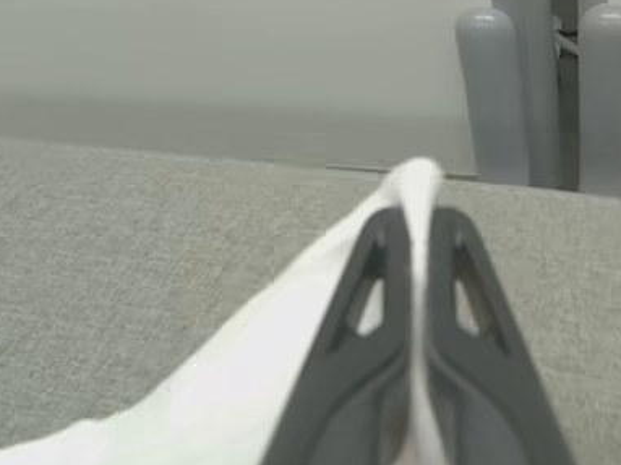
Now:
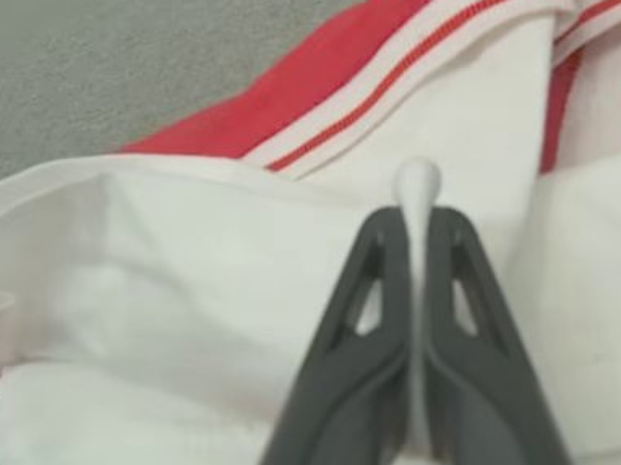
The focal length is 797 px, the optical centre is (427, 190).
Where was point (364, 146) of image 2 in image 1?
out of view
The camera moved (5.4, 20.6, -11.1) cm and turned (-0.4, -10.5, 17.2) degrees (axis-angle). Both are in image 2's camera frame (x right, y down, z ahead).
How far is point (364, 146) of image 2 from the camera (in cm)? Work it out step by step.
Same point in image 1: out of view, so can't triangulate
Depth by eye: about 14.8 cm
